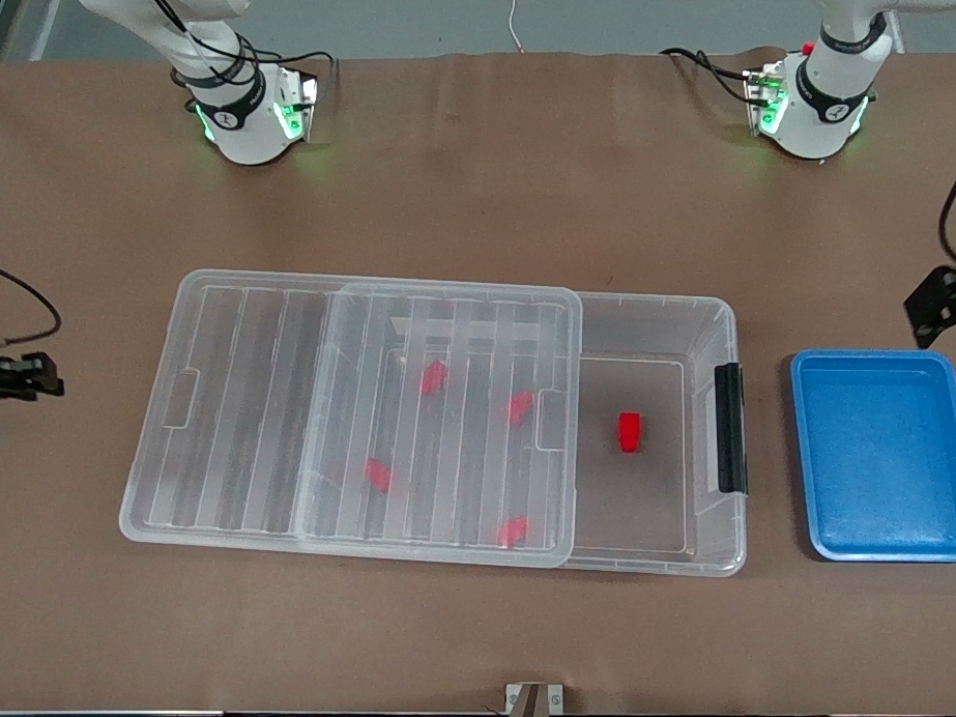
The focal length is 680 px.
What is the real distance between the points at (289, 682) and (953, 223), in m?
1.343
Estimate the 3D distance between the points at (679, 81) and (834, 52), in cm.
34.1
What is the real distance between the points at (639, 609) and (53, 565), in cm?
89.5
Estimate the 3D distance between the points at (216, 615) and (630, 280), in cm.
85.1
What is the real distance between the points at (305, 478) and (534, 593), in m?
0.380
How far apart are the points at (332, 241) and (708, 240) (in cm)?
68.2
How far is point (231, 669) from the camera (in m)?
0.989
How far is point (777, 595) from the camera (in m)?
1.012
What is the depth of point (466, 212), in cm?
125.6
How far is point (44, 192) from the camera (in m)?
1.286
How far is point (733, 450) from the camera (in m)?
0.906
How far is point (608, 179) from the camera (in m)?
1.277
